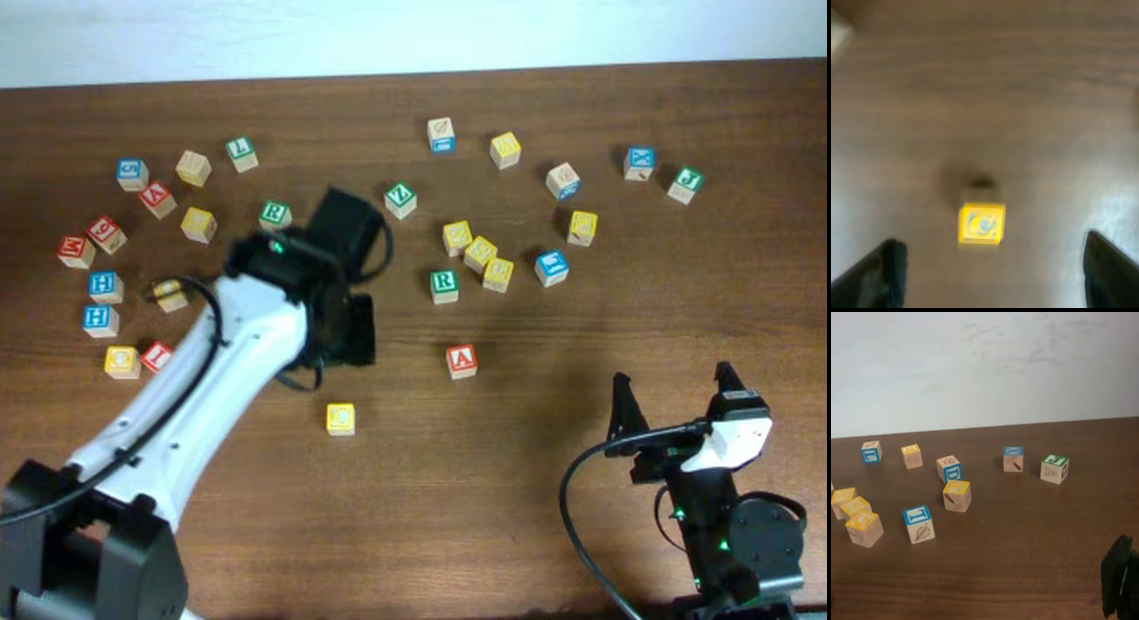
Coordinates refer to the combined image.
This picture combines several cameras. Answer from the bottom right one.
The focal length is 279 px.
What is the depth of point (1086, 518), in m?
0.34
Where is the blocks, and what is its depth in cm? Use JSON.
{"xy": [865, 528], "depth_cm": 33.1}
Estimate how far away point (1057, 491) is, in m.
0.40
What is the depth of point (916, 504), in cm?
41.0
